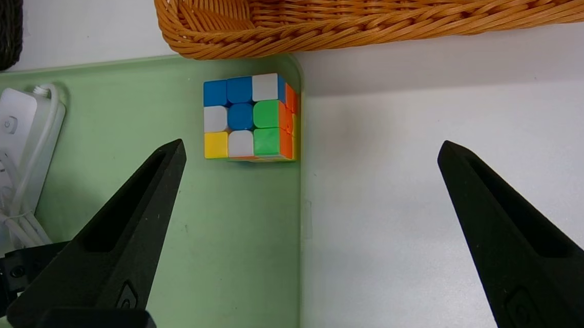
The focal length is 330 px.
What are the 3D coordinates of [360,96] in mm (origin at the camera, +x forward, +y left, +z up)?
(275, -56, 55)

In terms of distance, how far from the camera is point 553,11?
16.6 centimetres

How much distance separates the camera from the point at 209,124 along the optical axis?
233mm

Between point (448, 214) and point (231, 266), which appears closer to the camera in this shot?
point (448, 214)

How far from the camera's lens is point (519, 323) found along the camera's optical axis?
0.082m

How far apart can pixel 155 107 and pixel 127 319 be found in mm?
284

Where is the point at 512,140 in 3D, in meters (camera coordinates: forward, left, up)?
(0.248, -0.161, 0.017)

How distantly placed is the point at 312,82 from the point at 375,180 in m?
0.098

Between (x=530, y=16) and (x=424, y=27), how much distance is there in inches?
1.96

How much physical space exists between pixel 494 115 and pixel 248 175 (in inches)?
7.78

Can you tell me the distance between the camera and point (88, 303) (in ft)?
0.210

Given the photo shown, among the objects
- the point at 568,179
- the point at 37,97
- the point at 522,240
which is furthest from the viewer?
the point at 37,97

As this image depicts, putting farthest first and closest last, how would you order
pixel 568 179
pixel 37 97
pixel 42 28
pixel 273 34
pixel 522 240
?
1. pixel 42 28
2. pixel 37 97
3. pixel 568 179
4. pixel 273 34
5. pixel 522 240

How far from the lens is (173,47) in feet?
0.700

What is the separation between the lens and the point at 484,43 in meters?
0.261

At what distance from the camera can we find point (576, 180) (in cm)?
23.7

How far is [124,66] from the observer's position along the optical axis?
324 millimetres

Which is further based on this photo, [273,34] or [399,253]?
[399,253]

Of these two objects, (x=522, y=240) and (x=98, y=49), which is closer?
(x=522, y=240)

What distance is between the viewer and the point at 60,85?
34.1 cm

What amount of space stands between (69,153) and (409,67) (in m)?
0.332

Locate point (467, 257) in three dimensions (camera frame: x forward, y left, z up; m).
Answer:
(0.246, -0.129, -0.069)

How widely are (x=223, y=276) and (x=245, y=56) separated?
183mm
